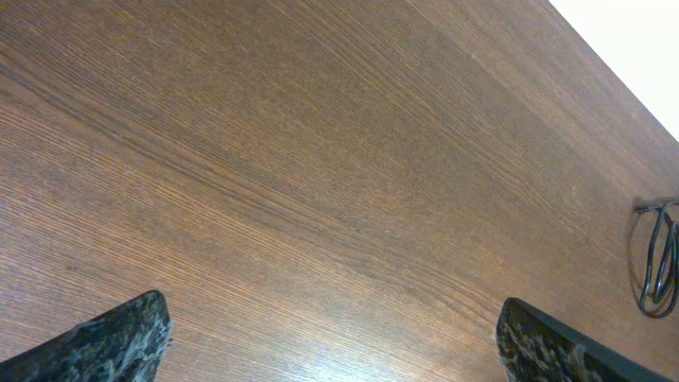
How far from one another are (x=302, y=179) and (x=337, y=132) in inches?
2.30

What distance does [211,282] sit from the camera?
0.942ft

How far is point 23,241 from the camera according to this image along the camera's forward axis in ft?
0.78

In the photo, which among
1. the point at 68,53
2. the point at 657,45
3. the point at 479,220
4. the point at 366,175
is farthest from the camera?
the point at 657,45

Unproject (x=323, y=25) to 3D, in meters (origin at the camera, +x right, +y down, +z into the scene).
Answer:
(-0.016, -0.158, 0.327)

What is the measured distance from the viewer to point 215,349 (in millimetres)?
289

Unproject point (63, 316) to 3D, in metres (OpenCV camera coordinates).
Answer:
(-0.201, 0.091, 0.247)

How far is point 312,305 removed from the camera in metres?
0.32

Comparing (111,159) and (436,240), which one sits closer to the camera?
(111,159)

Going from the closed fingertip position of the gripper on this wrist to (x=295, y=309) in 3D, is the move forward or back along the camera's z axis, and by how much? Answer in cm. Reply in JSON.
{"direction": "forward", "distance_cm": 22.0}

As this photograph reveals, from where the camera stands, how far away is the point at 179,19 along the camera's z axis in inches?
10.95

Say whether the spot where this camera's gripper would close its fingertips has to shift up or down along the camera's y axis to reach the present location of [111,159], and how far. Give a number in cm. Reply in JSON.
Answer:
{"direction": "up", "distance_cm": 5.8}

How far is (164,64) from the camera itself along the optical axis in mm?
274

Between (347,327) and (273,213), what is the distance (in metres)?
0.13

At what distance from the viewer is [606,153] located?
0.50 metres

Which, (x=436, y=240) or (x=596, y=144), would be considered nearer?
(x=436, y=240)

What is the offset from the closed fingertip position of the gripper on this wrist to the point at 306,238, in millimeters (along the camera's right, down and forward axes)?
(-31, 9, 225)

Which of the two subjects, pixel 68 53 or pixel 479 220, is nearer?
pixel 68 53

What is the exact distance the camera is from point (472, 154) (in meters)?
0.40

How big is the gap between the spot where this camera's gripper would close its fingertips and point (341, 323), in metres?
0.26

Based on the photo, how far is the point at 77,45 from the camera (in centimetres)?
25.1

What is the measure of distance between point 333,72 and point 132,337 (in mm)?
297

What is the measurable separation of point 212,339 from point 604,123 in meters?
0.58

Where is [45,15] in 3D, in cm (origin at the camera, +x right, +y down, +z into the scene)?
(-21.1, -12.6, 24.4)

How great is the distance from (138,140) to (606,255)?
0.61m

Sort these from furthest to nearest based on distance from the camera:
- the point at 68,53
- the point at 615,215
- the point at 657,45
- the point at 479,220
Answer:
the point at 615,215 > the point at 657,45 > the point at 479,220 > the point at 68,53

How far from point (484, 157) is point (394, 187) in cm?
12.9
